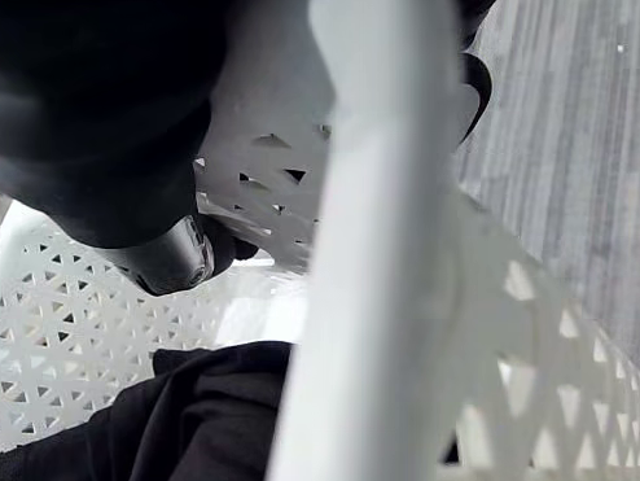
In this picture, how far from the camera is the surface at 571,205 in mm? 604 millimeters
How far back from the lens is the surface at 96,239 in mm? 75 millimeters
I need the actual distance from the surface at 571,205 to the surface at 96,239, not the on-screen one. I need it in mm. 678 millimeters
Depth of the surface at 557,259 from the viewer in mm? 598 millimeters
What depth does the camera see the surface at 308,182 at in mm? 86 millimeters
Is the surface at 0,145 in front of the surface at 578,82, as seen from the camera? Yes
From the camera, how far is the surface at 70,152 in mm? 52 millimeters
